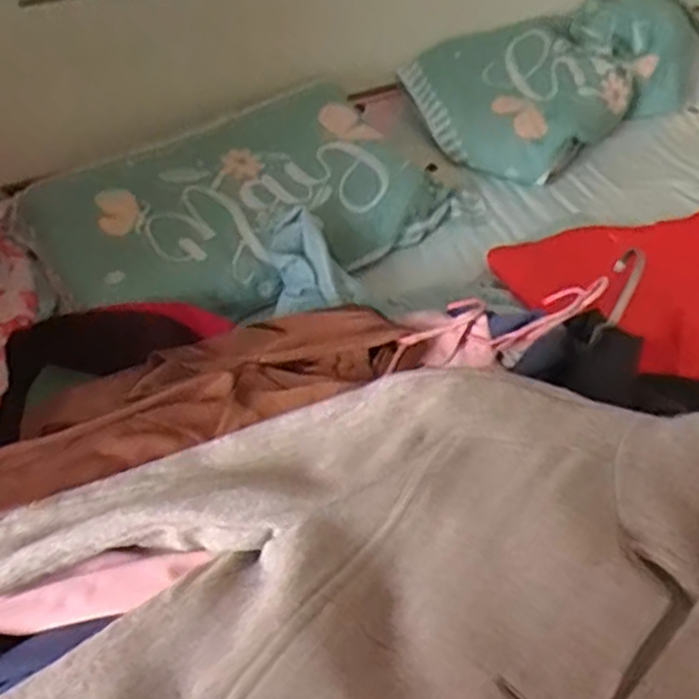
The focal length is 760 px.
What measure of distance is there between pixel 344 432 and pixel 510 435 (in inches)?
5.47

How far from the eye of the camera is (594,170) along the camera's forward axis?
1.374m

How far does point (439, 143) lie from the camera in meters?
1.359

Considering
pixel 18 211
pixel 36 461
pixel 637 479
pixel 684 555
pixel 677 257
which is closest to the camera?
pixel 684 555

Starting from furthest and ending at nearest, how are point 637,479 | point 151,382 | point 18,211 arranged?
point 18,211 > point 151,382 > point 637,479

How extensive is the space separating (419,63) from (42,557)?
3.854 feet

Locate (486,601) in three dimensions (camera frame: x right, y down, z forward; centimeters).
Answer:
(9.2, 16.8, 49.7)

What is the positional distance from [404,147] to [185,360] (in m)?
0.648

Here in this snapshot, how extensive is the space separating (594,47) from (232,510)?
1.246m

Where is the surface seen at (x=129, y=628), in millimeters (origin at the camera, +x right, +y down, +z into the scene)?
(-158, 200, 540)

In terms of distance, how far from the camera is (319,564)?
1.733 feet

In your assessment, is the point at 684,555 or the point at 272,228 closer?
the point at 684,555

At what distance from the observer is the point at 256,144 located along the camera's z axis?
4.289 feet

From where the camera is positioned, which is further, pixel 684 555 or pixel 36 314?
pixel 36 314

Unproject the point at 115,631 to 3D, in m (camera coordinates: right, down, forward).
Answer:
(-0.167, 0.201, 0.537)

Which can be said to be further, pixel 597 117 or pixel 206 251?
pixel 597 117

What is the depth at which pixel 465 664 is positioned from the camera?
480 millimetres

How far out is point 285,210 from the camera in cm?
119.1

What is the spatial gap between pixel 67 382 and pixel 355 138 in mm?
630

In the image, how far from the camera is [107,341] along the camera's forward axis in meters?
1.147

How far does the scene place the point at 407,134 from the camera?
140.1 centimetres

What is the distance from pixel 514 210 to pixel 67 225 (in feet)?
2.406

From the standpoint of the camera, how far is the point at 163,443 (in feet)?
2.582
